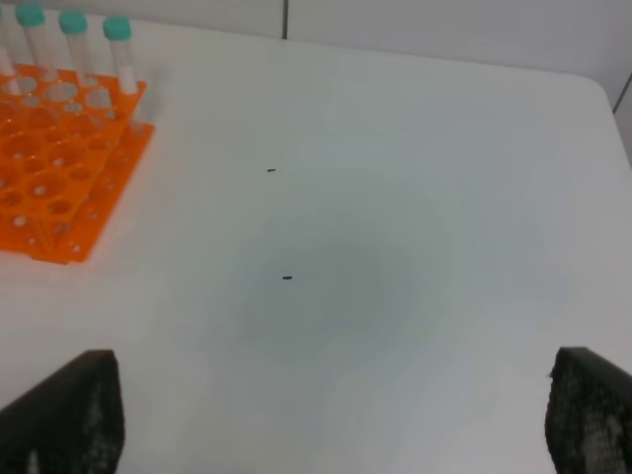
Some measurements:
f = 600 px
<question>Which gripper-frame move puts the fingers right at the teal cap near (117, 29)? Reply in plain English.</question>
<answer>My fingers reach the teal cap near (117, 29) once I move 14.5 cm left, 4.2 cm up and 39.8 cm forward.</answer>
